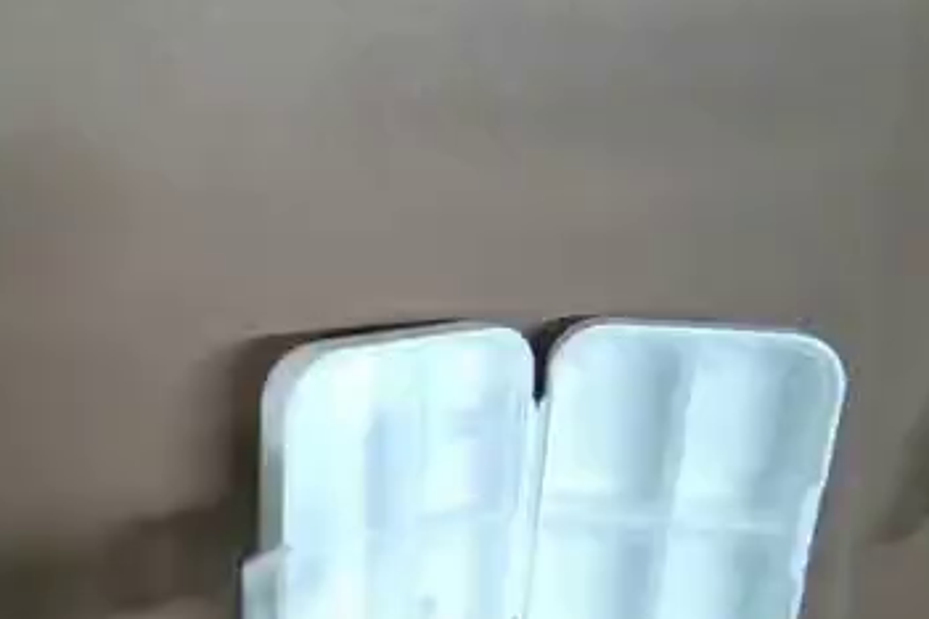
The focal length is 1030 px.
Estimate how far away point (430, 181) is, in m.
0.26
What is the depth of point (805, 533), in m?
0.28
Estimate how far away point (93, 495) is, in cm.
25.8
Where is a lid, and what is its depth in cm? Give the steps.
Location: (631, 519)
Edges: (248, 562), (820, 484)
Size in the image = √((820 − 248)² + (562 − 484)²) = 577 px
Actual size ≈ 15.4 cm
Depth = focal length × actual size ÷ size in the image = 1030 × 15.4 ÷ 577 = 27.5 cm
